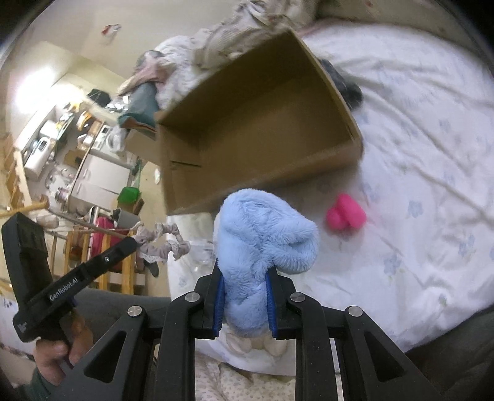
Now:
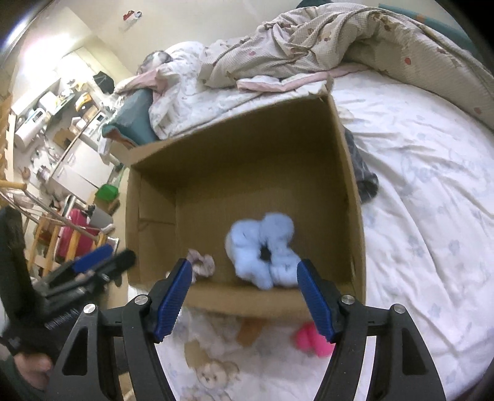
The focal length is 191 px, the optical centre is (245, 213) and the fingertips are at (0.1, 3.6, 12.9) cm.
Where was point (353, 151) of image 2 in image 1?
[332, 71]
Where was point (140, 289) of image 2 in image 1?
[178, 213]
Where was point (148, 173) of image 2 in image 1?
[172, 128]
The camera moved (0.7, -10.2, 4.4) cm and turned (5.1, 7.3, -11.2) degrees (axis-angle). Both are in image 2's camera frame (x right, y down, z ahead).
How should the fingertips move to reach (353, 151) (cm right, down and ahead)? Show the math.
Same point in image 1: (332, 71)
Lens distortion: too large to triangulate
Depth ~ 22.6 cm
Right of the camera ~ 15.2 cm
Down from the camera ~ -8.7 cm
Offset = (right, down, depth) - fingertips = (15.2, -8.7, 22.6) - (0.1, 3.6, 12.9) = (15.1, -12.3, 9.7) cm
Is that point where the fingertips would close? no
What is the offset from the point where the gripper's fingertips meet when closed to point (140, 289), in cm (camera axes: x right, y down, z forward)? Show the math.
Same point in image 1: (178, 213)
Lens distortion: too large to triangulate
Depth ~ 21.4 cm
Right of the camera ~ -14.1 cm
Down from the camera ~ 10.2 cm
Offset = (right, down, depth) - fingertips = (-14.1, 10.2, 21.4) - (0.1, 3.6, 12.9) = (-14.2, 6.6, 8.5) cm
Is that point where the fingertips would close? no
